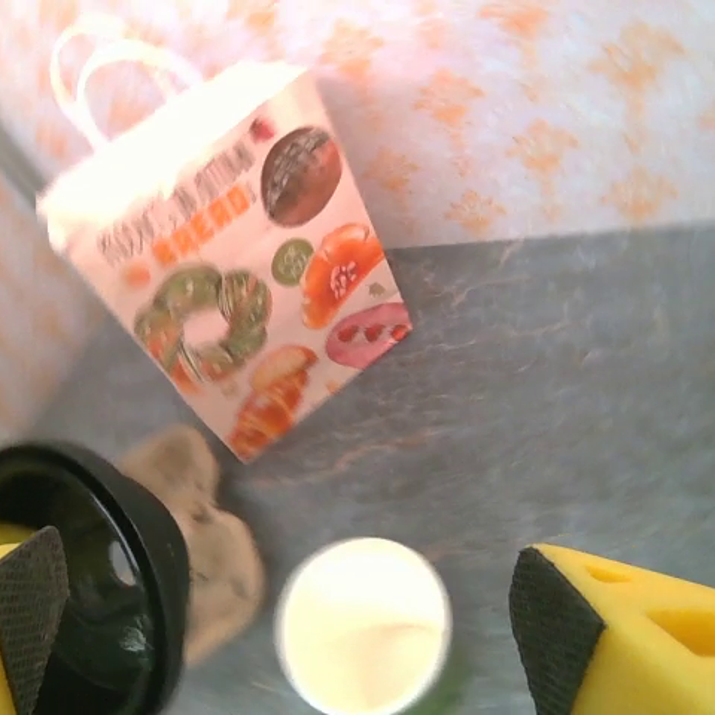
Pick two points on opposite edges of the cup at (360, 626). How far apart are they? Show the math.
Real span ≈ 9.1 cm
Edge pixels: (276, 626), (450, 626)
Span in the image = 450 - 276 = 174 px
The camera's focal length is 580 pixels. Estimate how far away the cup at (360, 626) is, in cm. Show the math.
Depth = focal length * real span / span in the image = 580 * 9.1 / 174 = 30.3 cm
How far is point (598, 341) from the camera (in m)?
0.470
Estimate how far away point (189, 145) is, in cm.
39.7
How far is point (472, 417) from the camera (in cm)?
47.3
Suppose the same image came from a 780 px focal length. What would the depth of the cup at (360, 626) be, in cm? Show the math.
Depth = focal length * real span / span in the image = 780 * 9.1 / 174 = 40.8 cm
